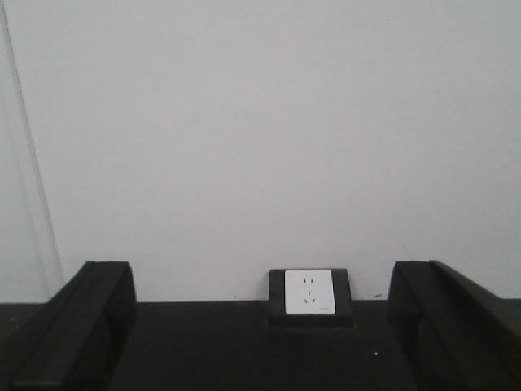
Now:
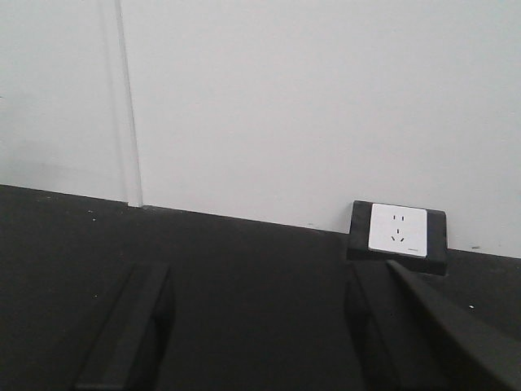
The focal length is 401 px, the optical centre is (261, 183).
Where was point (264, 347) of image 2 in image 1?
out of view
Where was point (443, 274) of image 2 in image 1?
[352, 326]
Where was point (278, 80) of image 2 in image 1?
[187, 171]
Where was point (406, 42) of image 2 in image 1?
[289, 133]
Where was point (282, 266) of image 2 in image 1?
[209, 346]
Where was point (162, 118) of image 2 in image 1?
[80, 216]
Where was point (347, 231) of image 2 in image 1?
[267, 299]
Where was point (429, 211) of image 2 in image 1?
[333, 270]
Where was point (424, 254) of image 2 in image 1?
[333, 311]
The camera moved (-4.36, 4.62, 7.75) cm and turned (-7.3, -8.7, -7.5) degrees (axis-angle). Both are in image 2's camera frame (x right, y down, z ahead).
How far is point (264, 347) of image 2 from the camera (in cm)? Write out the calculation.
Same point in image 1: out of view, so can't triangulate
Depth ≈ 48.5 cm
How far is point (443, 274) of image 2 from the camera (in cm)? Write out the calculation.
Same point in image 1: (352, 326)
Lens distortion: small
Without the rotation = (352, 326) rotated by (7.3, 8.7, 7.5) degrees = (397, 290)
Disparity in x = 397 - 443 = -46 px
Pixels from centre = 397 - 261 = 136 px
Depth = (focal length * move right - pixels from centre * move ahead) / disparity = (401 * (-4.36) - 136 * 7.75) / (-46) = (-1748.36 - 1054) / (-46) = -2802.36 / (-46) = 60.9 cm
